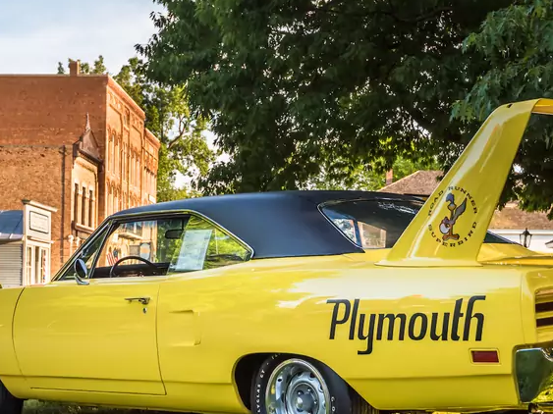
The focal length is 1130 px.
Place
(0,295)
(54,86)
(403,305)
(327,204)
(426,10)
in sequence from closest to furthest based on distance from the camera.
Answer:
(403,305), (327,204), (0,295), (426,10), (54,86)

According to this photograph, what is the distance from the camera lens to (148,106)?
233 ft

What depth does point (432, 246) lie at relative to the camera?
547 centimetres

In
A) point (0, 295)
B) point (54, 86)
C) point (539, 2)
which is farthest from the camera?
point (54, 86)

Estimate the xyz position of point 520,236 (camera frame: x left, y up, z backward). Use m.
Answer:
(-9.13, -1.12, -42.47)

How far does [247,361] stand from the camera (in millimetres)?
6218

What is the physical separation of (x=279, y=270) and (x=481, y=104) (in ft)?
19.4

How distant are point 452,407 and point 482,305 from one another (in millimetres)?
567

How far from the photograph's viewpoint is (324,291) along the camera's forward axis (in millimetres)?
5696

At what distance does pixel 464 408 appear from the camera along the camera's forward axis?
5.32m

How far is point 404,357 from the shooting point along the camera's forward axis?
5.38 meters

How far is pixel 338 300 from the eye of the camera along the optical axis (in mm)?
5627

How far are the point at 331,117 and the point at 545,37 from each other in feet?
16.3

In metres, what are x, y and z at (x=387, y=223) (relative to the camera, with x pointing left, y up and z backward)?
(-0.61, -0.09, -6.25)

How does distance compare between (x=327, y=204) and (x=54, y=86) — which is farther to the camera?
(x=54, y=86)

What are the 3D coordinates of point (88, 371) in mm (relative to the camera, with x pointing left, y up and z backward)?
(1164, -1021, -6986)

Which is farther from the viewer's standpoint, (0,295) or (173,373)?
(0,295)

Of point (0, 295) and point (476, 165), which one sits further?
point (0, 295)

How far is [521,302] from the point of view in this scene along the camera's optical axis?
5.00 meters

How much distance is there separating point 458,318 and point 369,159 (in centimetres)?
1397

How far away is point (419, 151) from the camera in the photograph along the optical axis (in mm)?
19544

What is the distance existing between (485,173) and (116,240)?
2955 mm

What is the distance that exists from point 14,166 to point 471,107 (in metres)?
45.5
